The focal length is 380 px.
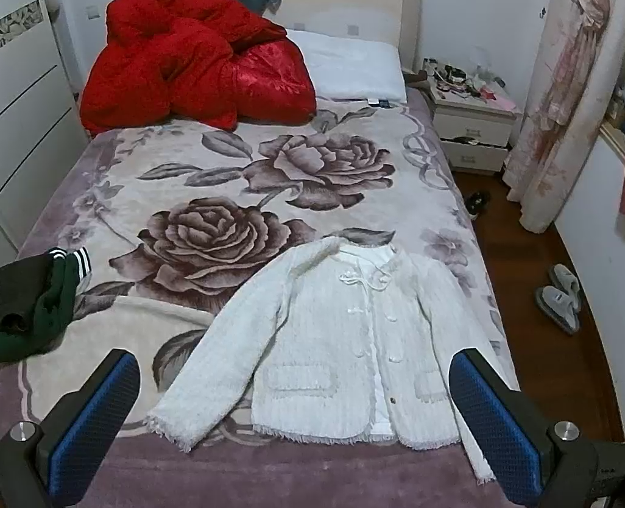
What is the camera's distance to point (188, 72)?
124.9cm

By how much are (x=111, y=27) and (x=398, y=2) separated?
1321mm

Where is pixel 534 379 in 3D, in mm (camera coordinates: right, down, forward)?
(846, 475, 1189)

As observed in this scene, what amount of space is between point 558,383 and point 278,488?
1.16 m

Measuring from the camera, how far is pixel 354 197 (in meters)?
1.15

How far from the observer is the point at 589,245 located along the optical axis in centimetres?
133.4

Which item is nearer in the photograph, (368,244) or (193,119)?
(368,244)

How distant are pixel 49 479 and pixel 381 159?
129.7cm

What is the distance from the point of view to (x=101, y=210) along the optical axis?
109.0 cm

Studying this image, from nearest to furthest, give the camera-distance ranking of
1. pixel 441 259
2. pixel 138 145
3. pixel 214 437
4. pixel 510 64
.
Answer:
pixel 214 437
pixel 441 259
pixel 138 145
pixel 510 64

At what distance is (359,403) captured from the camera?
0.72 m

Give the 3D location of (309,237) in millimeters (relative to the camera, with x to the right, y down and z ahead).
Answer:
(-8, -45, 1048)

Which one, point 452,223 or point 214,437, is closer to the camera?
point 214,437

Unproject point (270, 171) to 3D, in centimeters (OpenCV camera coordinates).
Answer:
(-13.7, -27.3, 122.2)

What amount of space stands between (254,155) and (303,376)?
0.81 m

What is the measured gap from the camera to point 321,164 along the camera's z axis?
1245 mm

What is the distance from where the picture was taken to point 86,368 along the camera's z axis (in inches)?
29.93

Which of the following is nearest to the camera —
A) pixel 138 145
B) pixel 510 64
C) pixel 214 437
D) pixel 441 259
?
pixel 214 437

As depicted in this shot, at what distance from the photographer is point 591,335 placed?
1289 mm

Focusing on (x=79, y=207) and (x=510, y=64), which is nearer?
(x=79, y=207)

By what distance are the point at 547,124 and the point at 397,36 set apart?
32.31 inches

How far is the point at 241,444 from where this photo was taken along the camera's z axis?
0.68 m

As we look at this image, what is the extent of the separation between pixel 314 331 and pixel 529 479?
2.554ft
